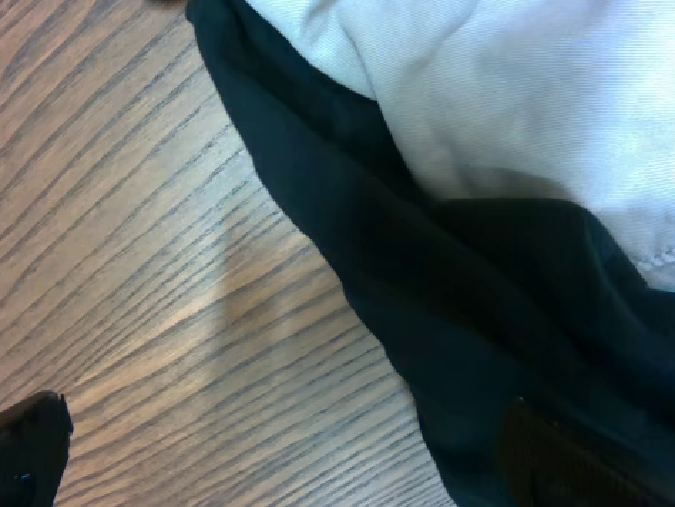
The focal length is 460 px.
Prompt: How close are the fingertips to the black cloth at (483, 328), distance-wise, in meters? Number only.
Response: 0.06

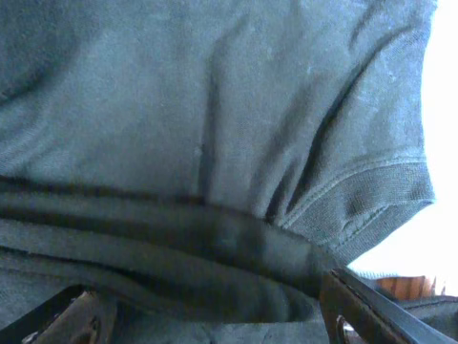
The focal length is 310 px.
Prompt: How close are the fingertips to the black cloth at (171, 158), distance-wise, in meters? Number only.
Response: 0.06

